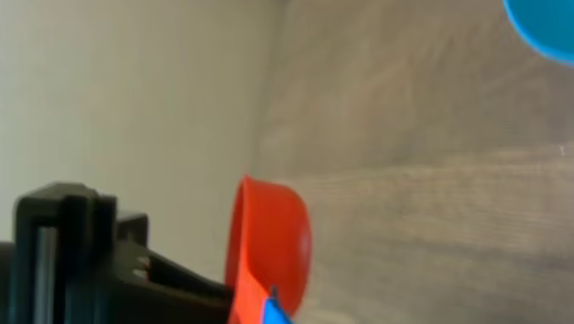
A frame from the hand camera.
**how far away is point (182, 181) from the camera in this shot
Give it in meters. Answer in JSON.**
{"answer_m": 0.909}

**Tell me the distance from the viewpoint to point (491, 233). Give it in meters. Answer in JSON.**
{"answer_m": 0.371}

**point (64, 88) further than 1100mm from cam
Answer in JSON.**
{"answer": false}

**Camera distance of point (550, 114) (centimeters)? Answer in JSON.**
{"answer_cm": 34.9}

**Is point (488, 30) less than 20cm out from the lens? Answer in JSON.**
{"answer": false}

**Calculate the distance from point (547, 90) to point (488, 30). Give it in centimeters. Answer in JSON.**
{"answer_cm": 9.5}

